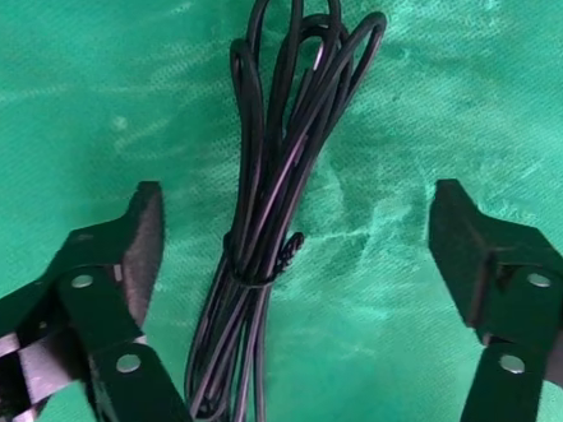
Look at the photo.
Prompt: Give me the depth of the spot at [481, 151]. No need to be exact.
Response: 183 mm

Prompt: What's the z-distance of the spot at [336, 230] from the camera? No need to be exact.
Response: 183 mm

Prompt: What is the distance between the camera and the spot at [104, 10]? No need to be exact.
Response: 154 mm

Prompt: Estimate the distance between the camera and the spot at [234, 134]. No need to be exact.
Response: 172 mm

